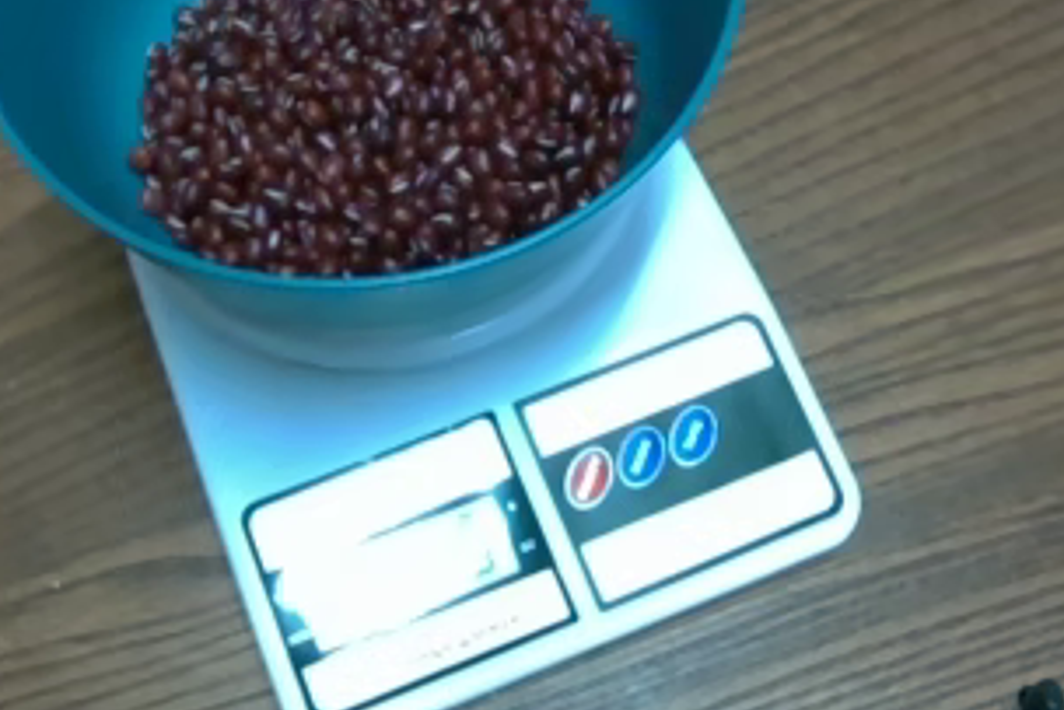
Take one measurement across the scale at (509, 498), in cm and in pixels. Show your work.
Physical size ≈ 15.1 cm
Opposite edges: (215, 513), (776, 314)
Apparent size = √((776 − 215)² + (513 − 314)²) = 595 px
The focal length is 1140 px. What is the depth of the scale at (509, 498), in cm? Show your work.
Depth = focal length × physical size ÷ apparent size = 1140 × 15.1 ÷ 595 = 28.9 cm
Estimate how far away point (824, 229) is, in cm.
32.7
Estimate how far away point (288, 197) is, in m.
0.268
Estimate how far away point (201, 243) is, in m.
0.272
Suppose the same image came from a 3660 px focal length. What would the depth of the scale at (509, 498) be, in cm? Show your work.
Depth = focal length × physical size ÷ apparent size = 3660 × 15.1 ÷ 595 = 92.9 cm
